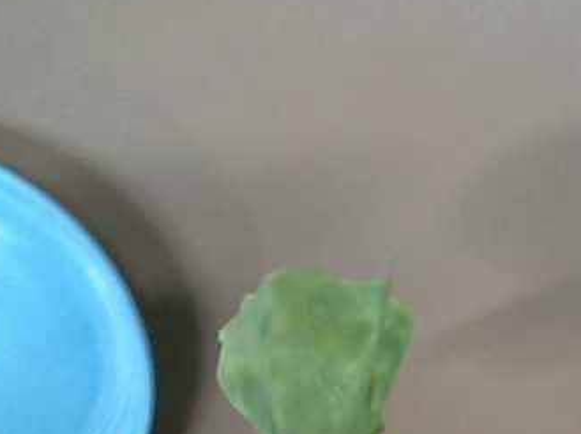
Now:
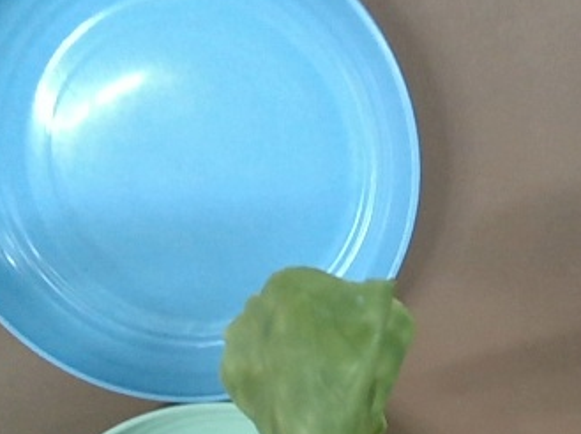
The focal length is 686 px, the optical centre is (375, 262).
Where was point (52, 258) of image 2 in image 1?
out of view
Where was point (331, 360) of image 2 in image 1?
moved
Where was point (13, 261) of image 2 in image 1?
out of view
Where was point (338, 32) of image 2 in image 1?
[41, 221]
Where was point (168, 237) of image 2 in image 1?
out of view
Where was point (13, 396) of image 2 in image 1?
out of view
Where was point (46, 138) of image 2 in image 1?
out of view
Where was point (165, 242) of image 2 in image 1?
out of view
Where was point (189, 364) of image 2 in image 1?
out of view
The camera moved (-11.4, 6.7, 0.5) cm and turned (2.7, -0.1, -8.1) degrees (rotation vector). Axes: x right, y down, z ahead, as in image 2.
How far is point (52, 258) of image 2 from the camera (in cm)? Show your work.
Match in image 1: out of view, so can't triangulate
Depth by eye ≈ 29.8 cm
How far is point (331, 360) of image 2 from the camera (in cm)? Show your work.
Match in image 1: it moved, so can't triangulate
Depth by eye ≈ 14.1 cm
